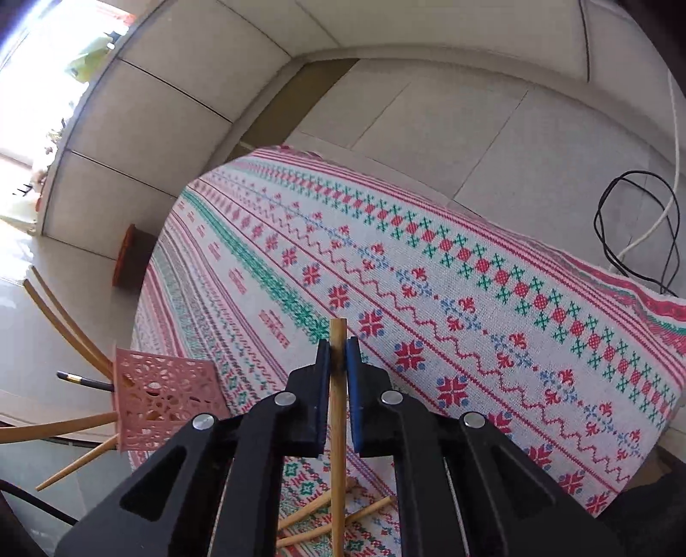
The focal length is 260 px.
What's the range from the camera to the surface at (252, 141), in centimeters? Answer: 91.8 centimeters
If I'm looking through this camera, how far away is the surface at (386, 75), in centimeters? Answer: 57.4 centimeters
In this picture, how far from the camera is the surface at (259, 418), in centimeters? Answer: 6.9 centimeters
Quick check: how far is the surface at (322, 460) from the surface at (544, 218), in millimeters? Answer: 414 millimeters
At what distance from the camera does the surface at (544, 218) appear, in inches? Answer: 11.8 inches
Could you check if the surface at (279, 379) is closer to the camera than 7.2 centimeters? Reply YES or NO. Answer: NO
